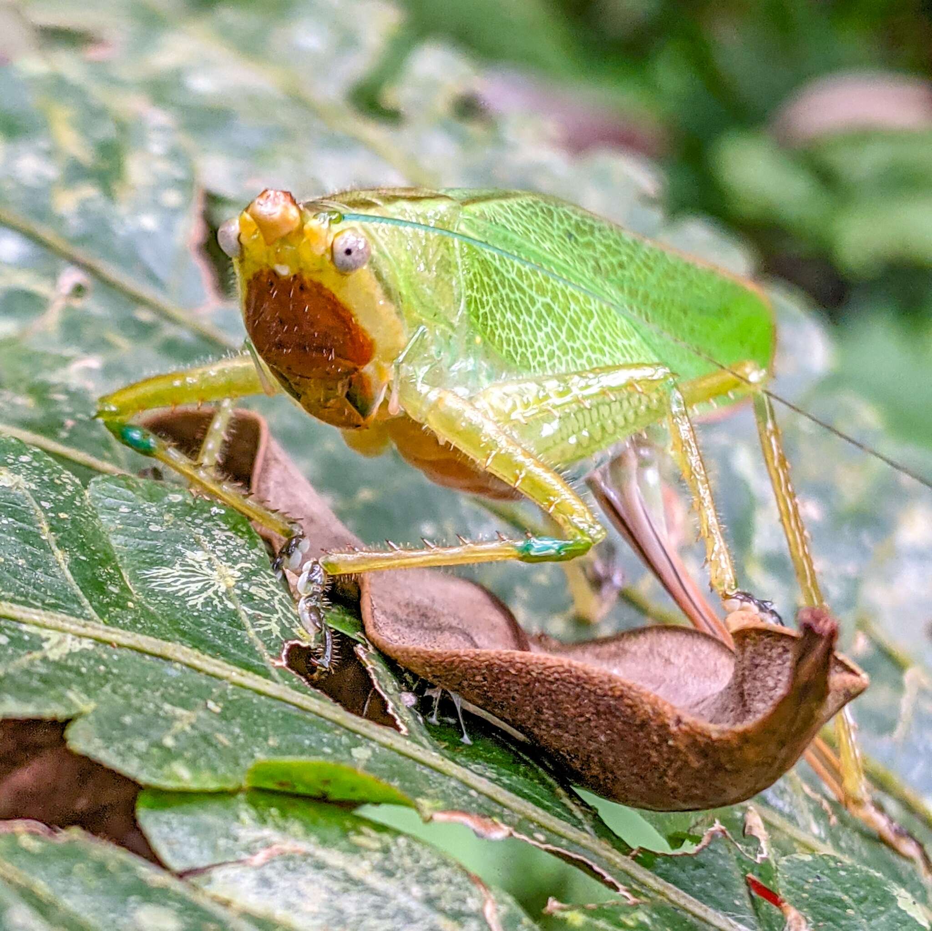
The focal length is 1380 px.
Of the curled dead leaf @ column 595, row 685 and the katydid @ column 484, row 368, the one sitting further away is the katydid.
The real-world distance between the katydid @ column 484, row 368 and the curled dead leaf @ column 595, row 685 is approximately 0.033 meters.
